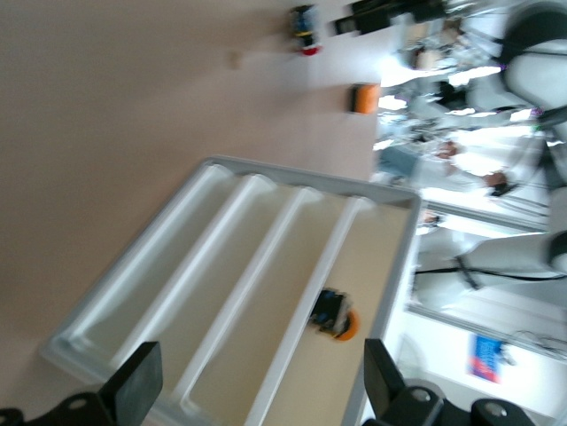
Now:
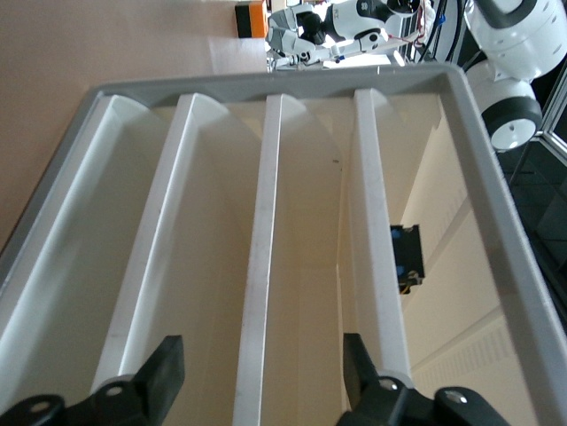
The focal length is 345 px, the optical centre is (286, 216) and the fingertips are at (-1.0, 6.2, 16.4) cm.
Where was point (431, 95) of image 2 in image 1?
[405, 209]
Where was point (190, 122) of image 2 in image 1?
[249, 190]
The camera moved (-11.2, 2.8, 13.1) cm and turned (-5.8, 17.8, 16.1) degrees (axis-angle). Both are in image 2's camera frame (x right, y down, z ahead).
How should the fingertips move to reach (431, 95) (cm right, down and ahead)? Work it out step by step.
Match in image 1: (405, 209)
Lens distortion: small
With the camera's turn undone = (405, 209) rotated by (5.8, -17.8, -16.1) degrees = (284, 159)
Shift in x = 284 − 431 = -147 px
Pixels from centre = 284 − 286 = -2 px
Depth = (focal length × move right − pixels from centre × move ahead) / shift = (345 × (-11.2) − (-2) × 13.1) / (-147) = (-3864 − (-26.2)) / (-147) = -3837.8 / (-147) = 26.1 cm
Right of the camera ≈ 11.1 cm
Down from the camera ≈ -9.3 cm
Offset = (right, down, depth) − fingertips = (11.1, -9.3, 26.1) − (-1.0, 6.2, 16.4) = (12.1, -15.5, 9.7) cm
Between the fingers? no
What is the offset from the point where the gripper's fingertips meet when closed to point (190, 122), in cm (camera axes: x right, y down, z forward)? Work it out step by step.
Match in image 1: (249, 190)
Lens distortion: small
With the camera's turn undone = (249, 190) rotated by (5.8, -17.8, -16.1) degrees = (121, 179)
Shift in x = 121 − 190 = -69 px
Pixels from centre = 121 − 286 = -165 px
Depth = (focal length × move right − pixels from centre × move ahead) / shift = (345 × (-11.2) − (-165) × 13.1) / (-69) = (-3864 − (-2161.5)) / (-69) = -1702.5 / (-69) = 24.7 cm
Right of the camera = (x − centre x) × depth / focal length = (190 − 286) × 24.7 / 345 = -6.9 cm
Down from the camera = (y − centre y) × depth / focal length = (122 − 216) × 24.7 / 345 = -6.7 cm
Offset = (right, down, depth) − fingertips = (-6.9, -6.7, 24.7) − (-1.0, 6.2, 16.4) = (-5.9, -12.9, 8.3) cm
Between the fingers? no
